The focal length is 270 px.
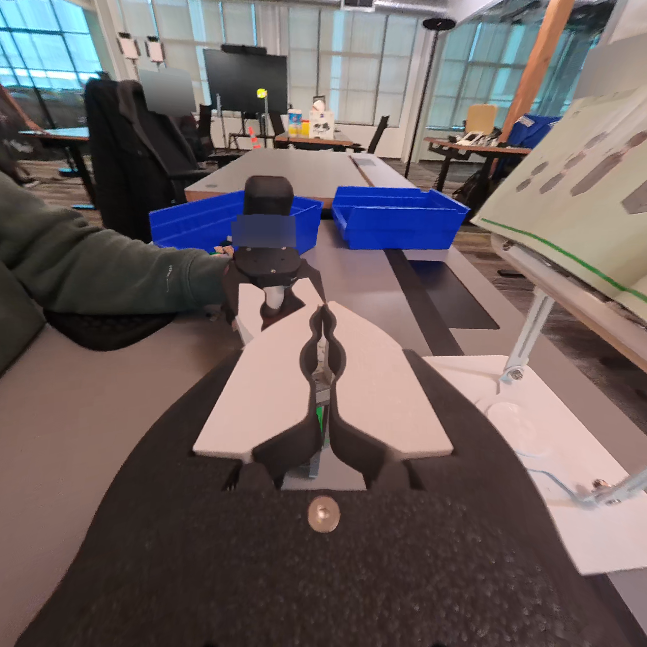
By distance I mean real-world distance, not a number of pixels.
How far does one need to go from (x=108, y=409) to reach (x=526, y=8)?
7.628 meters

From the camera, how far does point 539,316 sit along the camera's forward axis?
0.286 metres

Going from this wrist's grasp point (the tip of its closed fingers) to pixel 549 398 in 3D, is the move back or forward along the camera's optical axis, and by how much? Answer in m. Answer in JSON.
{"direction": "forward", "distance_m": 0.184}

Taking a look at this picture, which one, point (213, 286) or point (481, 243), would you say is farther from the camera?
point (481, 243)

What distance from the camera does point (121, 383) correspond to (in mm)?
317

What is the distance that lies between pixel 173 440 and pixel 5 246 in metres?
0.467

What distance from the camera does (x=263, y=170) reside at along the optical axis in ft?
3.640

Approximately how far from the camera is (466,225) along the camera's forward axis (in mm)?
3199

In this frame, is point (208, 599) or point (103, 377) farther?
point (103, 377)

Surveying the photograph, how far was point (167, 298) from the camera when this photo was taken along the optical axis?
38.7 centimetres

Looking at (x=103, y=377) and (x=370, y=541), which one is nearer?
(x=370, y=541)

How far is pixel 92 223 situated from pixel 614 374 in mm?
4151

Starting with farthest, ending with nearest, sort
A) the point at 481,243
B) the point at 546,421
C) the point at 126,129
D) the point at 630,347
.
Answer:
the point at 481,243
the point at 126,129
the point at 546,421
the point at 630,347

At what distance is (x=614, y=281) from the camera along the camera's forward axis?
17.6 centimetres

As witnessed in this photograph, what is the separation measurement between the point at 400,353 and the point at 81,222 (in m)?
0.510

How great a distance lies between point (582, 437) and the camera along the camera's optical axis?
0.944 feet

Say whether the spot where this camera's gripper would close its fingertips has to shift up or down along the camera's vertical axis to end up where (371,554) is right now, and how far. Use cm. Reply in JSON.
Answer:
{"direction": "down", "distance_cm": 4.6}

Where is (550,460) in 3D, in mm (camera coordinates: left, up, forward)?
(-220, -133, 263)

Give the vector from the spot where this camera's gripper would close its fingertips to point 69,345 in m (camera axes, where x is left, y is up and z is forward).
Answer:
(0.338, -0.038, 0.217)

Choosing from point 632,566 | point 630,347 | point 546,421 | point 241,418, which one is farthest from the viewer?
point 546,421

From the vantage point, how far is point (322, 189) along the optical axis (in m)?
0.900

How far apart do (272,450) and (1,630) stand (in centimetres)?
26.4

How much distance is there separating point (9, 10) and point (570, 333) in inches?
348.54

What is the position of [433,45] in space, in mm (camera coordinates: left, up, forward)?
(-1422, 3591, 3509)

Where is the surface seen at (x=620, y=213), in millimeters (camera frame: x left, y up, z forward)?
(-190, 70, 174)

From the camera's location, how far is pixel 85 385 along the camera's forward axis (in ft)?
1.027

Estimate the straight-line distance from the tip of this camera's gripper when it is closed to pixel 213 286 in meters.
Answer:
0.282
